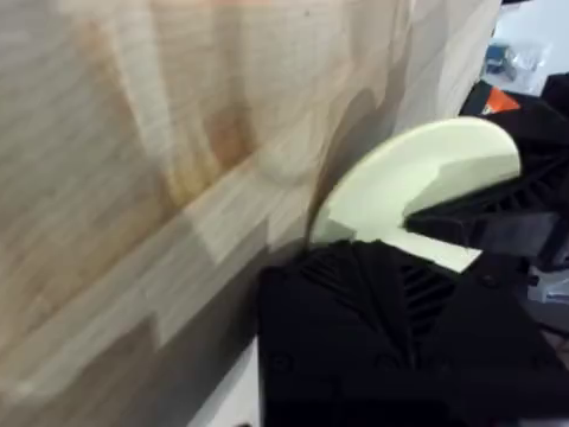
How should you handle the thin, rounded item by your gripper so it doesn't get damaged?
Grip its edge gently
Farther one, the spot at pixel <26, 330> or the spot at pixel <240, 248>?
spot at pixel <240, 248>
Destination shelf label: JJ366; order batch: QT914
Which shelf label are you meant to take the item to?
The item should go to the shelf labelled JJ366.
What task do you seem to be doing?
Picking up or placing a plate
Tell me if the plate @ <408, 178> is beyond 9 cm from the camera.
Yes.
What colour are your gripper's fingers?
Black
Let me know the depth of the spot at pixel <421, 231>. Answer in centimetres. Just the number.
21.3
